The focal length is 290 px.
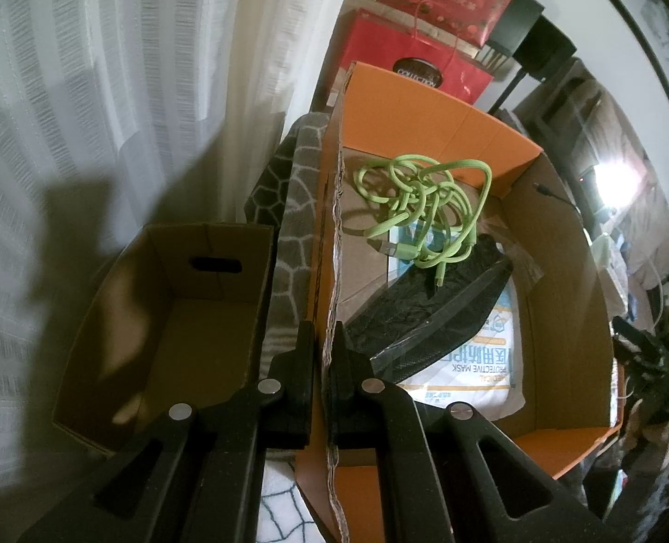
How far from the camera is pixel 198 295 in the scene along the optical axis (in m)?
0.43

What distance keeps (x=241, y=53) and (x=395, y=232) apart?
9.46 inches

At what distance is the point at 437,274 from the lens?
0.762ft

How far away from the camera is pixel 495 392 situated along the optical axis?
8.41 inches

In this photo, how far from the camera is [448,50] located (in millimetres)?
403

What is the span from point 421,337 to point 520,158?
0.755 feet

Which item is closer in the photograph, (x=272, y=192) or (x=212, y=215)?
(x=272, y=192)

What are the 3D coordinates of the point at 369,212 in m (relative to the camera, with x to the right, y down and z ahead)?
(0.031, -0.052, 0.245)

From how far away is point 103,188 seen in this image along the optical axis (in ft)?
0.73

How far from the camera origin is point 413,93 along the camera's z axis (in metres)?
0.21

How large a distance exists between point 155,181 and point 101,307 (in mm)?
178

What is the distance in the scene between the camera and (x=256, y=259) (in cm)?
37.3

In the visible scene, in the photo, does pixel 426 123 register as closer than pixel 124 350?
Yes

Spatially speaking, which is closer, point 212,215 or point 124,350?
point 124,350

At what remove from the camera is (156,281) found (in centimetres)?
37.0

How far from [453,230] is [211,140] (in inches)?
11.46

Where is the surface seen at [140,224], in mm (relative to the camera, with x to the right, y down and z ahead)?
(-274, -64, 329)
